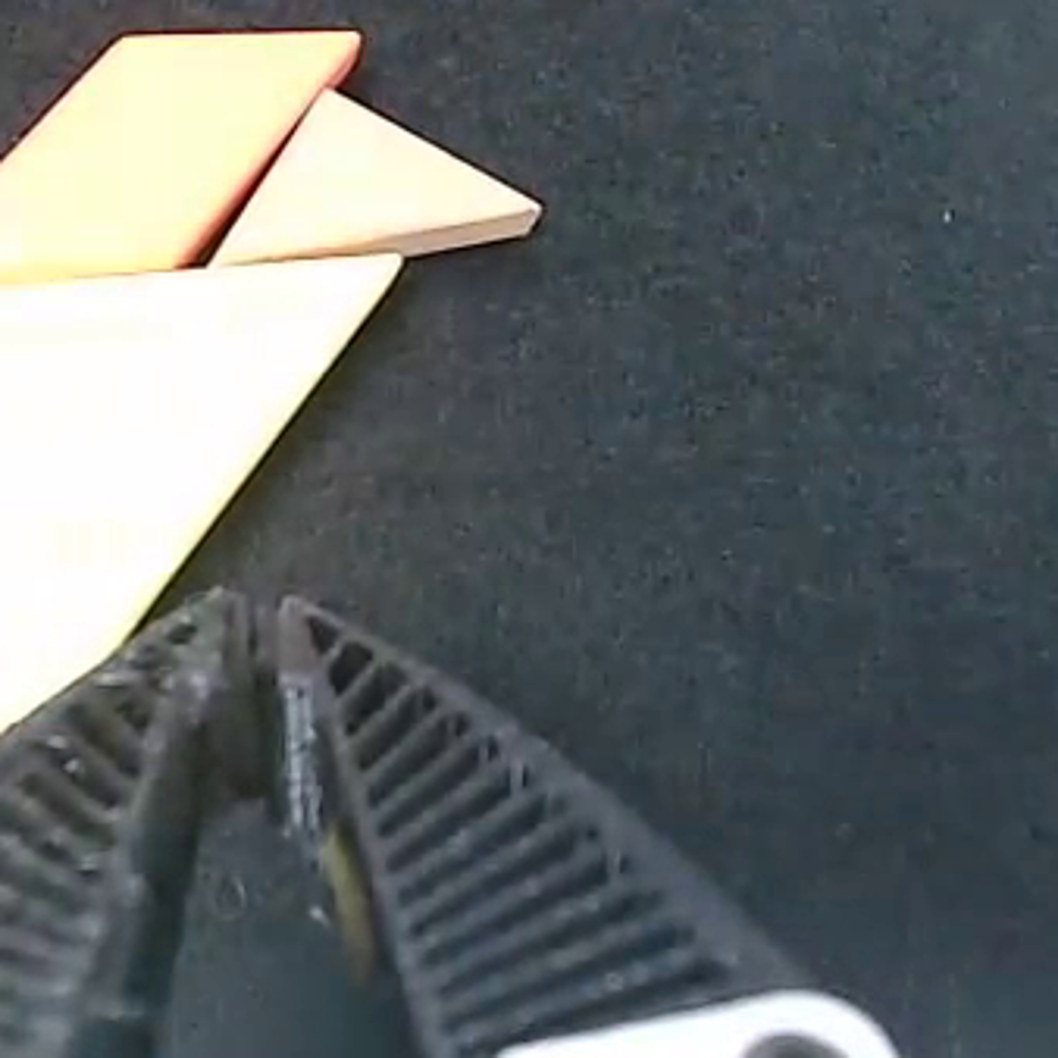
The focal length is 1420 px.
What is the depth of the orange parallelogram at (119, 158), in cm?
19.0
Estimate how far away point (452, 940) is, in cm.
8.9
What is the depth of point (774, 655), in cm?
18.7
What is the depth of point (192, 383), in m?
0.18
